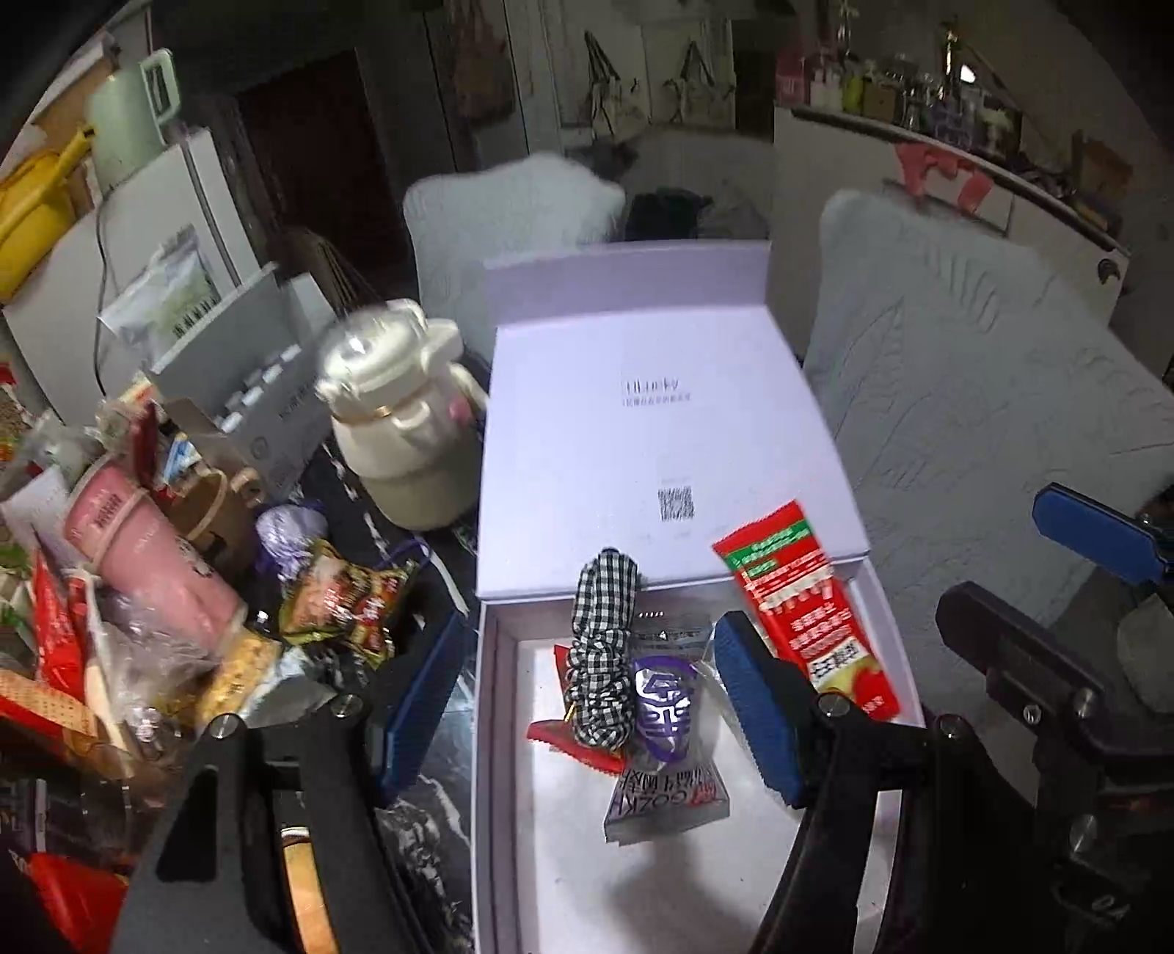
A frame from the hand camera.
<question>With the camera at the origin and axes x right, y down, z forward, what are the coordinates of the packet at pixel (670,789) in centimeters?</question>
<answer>(4.1, 14.3, 18.4)</answer>
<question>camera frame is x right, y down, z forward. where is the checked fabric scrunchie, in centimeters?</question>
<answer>(0.7, 9.1, 18.8)</answer>
